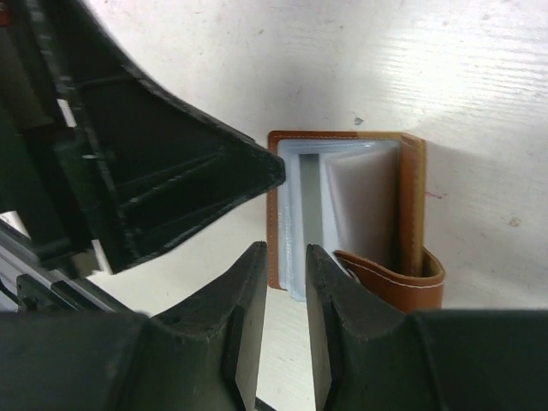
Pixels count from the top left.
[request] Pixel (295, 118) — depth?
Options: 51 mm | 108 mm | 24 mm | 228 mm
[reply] 228 mm
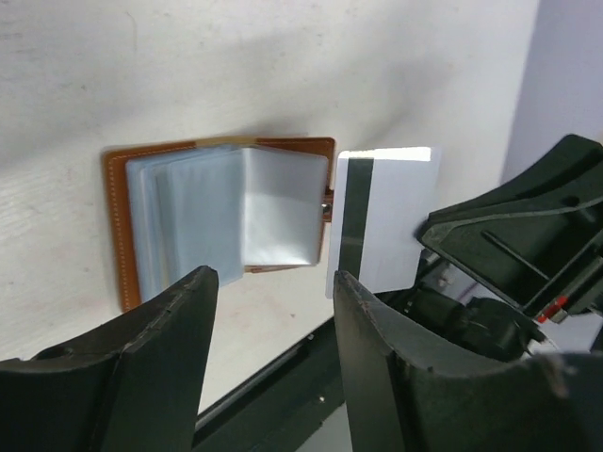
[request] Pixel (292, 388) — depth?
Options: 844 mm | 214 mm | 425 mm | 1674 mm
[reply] 425 mm
